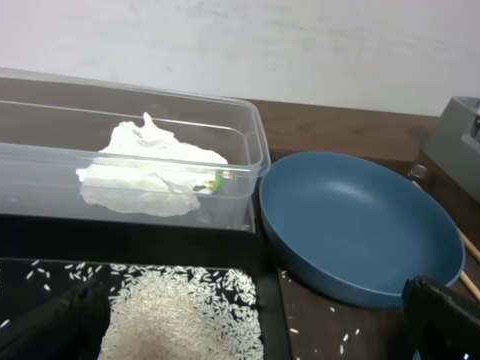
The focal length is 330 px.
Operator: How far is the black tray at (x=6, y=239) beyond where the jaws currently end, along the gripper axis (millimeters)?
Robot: Approximately 133 mm.
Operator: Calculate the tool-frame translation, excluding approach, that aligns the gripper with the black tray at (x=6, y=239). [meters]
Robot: It's 0.193 m to the left and 0.079 m down.
